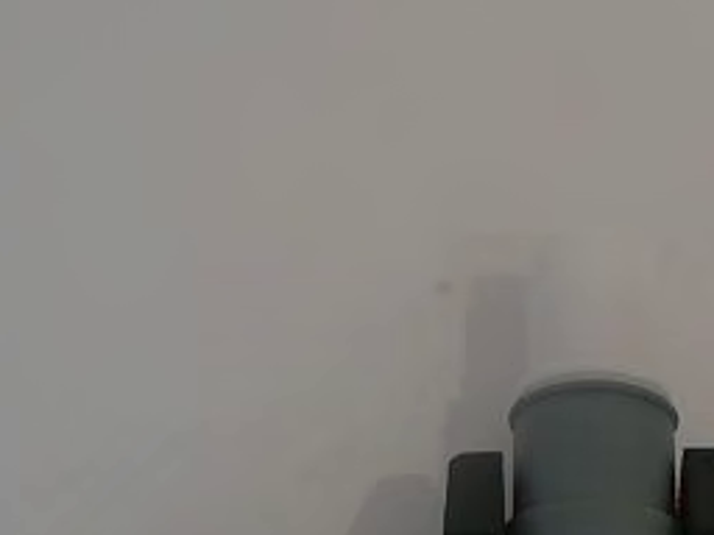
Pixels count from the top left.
### Point (584, 447) is it farther from camera than point (467, 313)?
no

### Judging by depth only, is point (90, 143) nearer to the viewer than point (698, 332)?
no

### Need depth of point (271, 293) from the camera. [centimetres] Tell me briefly.
The depth is 19.9 centimetres.

### distance camera point (687, 168)
[centimetres] Tell me briefly.
Around 20.0 centimetres.

